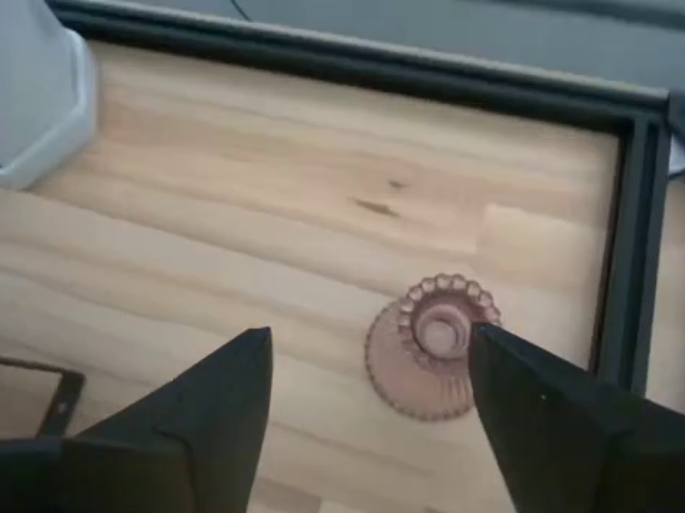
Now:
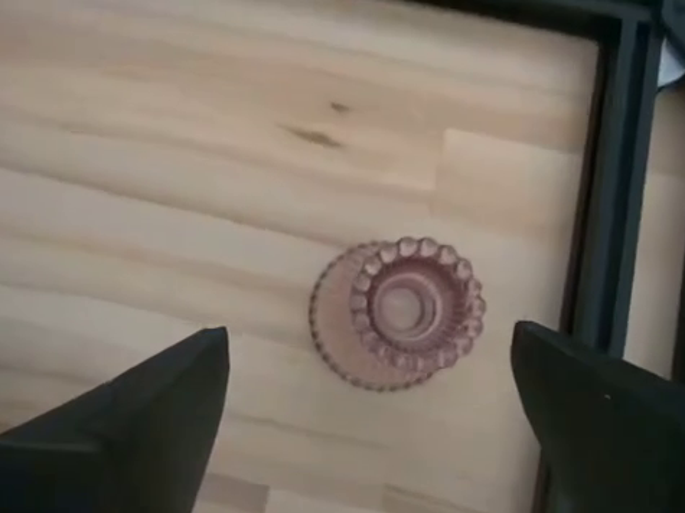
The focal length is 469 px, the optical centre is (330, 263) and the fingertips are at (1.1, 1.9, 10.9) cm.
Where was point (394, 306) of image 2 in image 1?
[434, 336]
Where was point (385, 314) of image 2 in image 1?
[427, 341]
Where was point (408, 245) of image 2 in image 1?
[444, 280]
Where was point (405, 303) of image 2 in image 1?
[444, 334]
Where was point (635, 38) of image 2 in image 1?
[646, 134]
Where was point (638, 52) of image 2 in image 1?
[649, 145]
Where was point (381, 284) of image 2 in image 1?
[423, 313]
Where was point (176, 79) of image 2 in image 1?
[273, 162]
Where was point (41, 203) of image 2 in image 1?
[164, 252]
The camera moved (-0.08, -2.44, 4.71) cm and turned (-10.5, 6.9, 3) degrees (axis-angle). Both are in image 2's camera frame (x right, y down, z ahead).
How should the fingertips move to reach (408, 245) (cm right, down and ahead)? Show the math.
Same point in image 1: (444, 280)
Lens distortion: small
With the camera's turn undone = (444, 280) rotated by (10.5, -6.9, -3) degrees = (385, 190)
Disparity in y = 190 - 245 = -55 px
Pixels from centre = 190 - 263 = -73 px
Depth = (focal length * move down - pixels from centre * move ahead) / disparity = (469 * (-2.44) - (-73) * 4.71) / (-55) = (-1144.36 - (-343.83)) / (-55) = -800.53 / (-55) = 14.6 cm
Right of the camera = (x - centre x) * depth / focal length = (408 - 330) * 14.6 / 469 = 2.4 cm
Down from the camera = (y - centre y) * depth / focal length = (245 - 263) * 14.6 / 469 = -0.6 cm
Offset = (right, down, depth) - fingertips = (2.4, -0.6, 14.6) - (1.1, 1.9, 10.9) = (1.3, -2.5, 3.7) cm
Would the fingertips close on that exact spot? no
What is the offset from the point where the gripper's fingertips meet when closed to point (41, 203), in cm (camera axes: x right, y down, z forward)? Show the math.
Same point in image 1: (164, 252)
Lens distortion: small
With the camera's turn undone = (164, 252) rotated by (10.5, -6.9, -3) degrees = (90, 173)
Disparity in x = 90 - 41 = 49 px
Pixels from centre = 90 - 330 = -240 px
Depth = (focal length * move right - pixels from centre * move ahead) / disparity = (469 * (-0.08) - (-240) * 4.71) / 49 = (-37.52 - (-1130.4)) / 49 = 1092.88 / 49 = 22.3 cm
Right of the camera = (x - centre x) * depth / focal length = (41 - 330) * 22.3 / 469 = -13.7 cm
Down from the camera = (y - centre y) * depth / focal length = (203 - 263) * 22.3 / 469 = -2.9 cm
Offset = (right, down, depth) - fingertips = (-13.7, -2.9, 22.3) - (1.1, 1.9, 10.9) = (-14.8, -4.8, 11.4) cm
Would the fingertips close on that exact spot? no
